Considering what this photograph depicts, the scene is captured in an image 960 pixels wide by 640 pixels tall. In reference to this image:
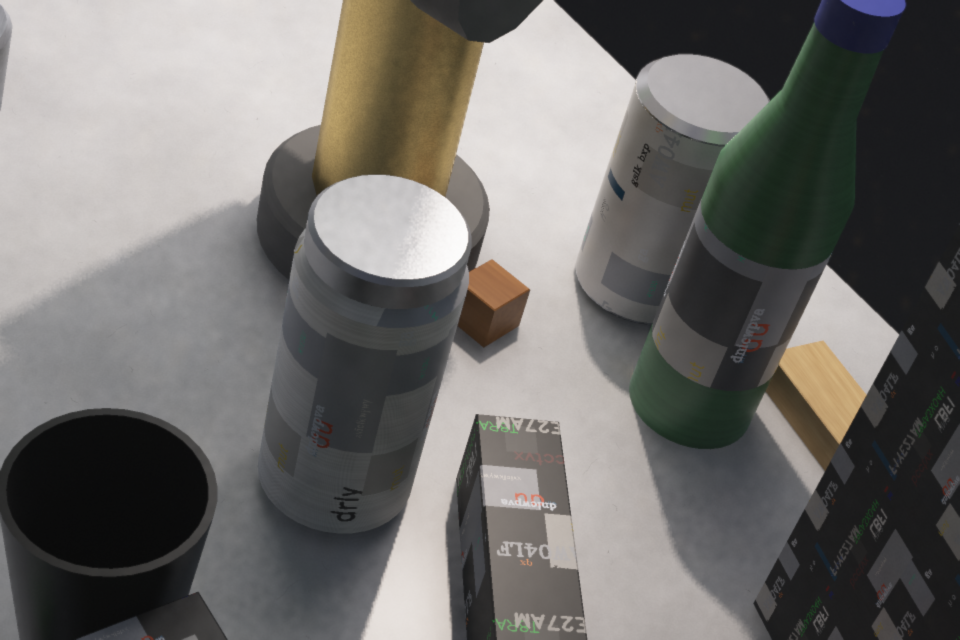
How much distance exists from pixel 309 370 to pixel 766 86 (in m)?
2.072

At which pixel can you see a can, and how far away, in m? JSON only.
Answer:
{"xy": [660, 178], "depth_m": 0.744}

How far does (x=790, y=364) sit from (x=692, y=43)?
1.915 metres

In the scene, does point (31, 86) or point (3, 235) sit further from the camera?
point (31, 86)

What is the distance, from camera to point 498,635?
1.976 ft

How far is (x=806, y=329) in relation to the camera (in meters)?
0.831

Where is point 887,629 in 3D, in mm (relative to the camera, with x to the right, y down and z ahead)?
(151, 115, 605)

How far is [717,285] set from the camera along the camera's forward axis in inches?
27.25

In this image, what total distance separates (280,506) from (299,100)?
0.943 ft

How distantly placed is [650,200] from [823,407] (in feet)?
0.415

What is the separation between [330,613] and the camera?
2.123 ft

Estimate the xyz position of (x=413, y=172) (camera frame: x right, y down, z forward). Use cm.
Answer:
(-3.0, -6.7, 74.3)

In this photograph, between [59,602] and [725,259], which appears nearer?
[59,602]

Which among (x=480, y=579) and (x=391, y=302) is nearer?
(x=391, y=302)

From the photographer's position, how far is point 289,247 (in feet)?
2.497

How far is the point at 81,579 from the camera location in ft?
1.678

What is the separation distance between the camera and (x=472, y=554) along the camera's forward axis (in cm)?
65.7

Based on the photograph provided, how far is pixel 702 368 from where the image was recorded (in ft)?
2.366
